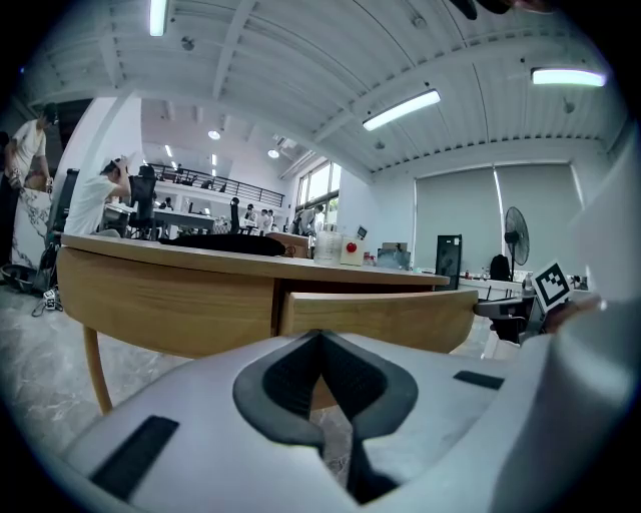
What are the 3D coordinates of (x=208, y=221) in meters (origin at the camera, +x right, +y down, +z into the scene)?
(-1.249, -0.387, 1.463)

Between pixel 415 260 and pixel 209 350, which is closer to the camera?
pixel 209 350

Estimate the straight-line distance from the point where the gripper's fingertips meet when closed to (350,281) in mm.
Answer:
88

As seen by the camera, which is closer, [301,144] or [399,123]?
[399,123]

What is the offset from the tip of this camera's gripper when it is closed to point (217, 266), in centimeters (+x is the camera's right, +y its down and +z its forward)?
(-11.5, -4.3, 3.1)

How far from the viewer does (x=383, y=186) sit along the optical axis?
3.620 metres

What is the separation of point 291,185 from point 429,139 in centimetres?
633.1

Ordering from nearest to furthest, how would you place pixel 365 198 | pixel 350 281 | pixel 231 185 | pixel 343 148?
pixel 350 281 → pixel 343 148 → pixel 365 198 → pixel 231 185

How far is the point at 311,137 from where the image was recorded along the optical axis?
2547mm

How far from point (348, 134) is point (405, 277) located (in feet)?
11.137

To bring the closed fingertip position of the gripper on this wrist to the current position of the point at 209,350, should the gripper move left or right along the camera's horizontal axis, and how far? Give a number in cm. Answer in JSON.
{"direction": "left", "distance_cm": 15.3}

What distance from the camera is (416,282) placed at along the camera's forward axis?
0.782ft

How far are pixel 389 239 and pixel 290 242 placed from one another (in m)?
2.417

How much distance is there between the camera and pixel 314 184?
263.18 inches

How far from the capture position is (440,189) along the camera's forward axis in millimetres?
2650

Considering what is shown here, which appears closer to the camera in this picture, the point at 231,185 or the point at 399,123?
the point at 399,123

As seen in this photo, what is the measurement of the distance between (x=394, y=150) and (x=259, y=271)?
12.678 ft

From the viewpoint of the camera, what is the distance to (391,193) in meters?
3.439

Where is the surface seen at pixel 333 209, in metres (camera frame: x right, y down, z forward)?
(0.504, -1.782, 5.659)

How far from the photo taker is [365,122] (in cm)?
182.8

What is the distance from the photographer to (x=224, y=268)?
5.67 inches

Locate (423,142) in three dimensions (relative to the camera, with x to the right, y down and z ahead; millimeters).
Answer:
(2071, -2282, 2265)

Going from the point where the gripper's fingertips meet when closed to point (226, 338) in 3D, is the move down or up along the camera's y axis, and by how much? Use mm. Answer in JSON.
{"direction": "down", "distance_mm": 52}

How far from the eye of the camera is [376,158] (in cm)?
316.4

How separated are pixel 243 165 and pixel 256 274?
7.845 m

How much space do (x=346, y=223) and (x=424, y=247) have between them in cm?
235.5

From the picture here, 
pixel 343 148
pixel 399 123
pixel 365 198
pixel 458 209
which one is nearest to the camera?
pixel 399 123
